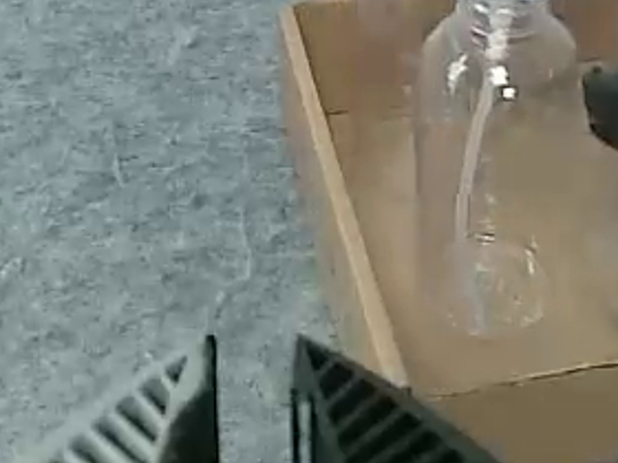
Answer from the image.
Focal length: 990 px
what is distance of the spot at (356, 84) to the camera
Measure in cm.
33.6 cm
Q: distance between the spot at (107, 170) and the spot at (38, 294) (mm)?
52 mm
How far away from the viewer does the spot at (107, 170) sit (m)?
0.332 m
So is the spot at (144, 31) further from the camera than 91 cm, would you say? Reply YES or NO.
NO
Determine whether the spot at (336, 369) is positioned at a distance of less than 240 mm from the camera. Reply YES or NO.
YES
